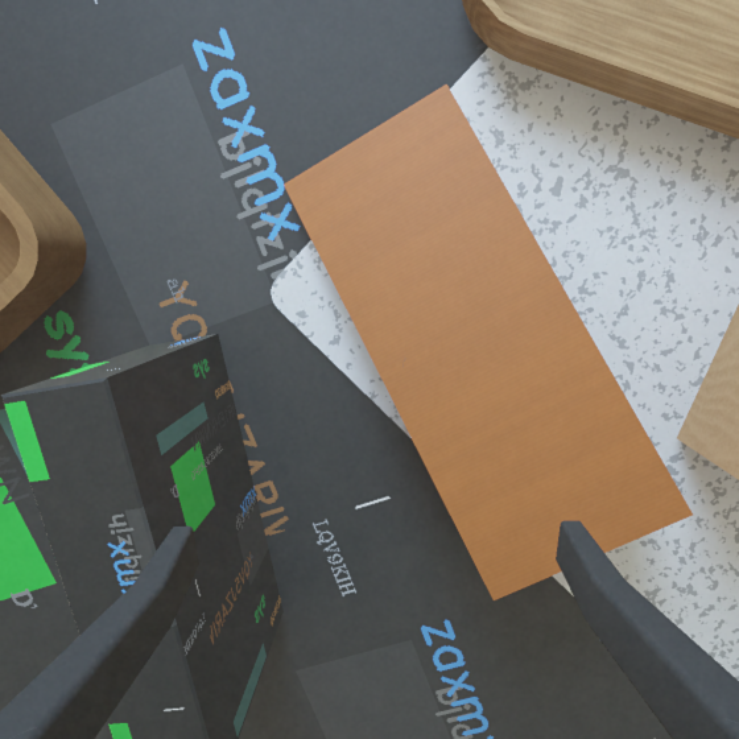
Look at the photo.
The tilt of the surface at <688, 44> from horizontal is 0°.
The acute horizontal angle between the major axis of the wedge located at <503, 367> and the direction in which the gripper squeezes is 62°.
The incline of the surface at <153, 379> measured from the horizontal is 90°.
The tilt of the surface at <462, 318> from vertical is 74°.
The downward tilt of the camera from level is 77°.
